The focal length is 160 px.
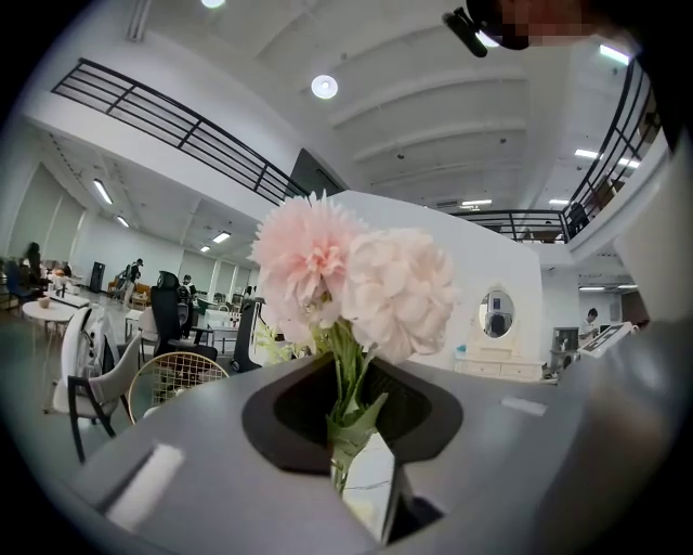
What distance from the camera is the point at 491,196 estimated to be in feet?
17.929

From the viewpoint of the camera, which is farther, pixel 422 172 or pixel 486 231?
pixel 422 172

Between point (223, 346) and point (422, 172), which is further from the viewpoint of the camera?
point (422, 172)

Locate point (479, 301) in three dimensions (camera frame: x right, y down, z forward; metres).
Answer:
(1.725, 0.333, 1.765)

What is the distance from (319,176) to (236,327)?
6032 mm

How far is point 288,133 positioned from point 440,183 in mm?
6110

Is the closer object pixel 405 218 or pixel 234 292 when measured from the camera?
pixel 405 218

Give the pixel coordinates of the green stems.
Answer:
(343, 374)

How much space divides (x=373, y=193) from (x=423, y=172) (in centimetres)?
244.6

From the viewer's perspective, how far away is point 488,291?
1.725 meters

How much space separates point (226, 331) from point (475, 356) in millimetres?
3464

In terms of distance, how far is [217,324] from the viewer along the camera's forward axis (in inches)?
87.48

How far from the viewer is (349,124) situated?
421.9 cm

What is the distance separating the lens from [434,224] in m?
2.329

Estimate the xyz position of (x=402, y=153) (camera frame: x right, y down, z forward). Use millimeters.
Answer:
(2070, -4521, 5012)

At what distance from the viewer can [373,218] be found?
9.828 ft

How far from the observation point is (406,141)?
14.342 ft

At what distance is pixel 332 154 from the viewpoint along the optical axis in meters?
4.507
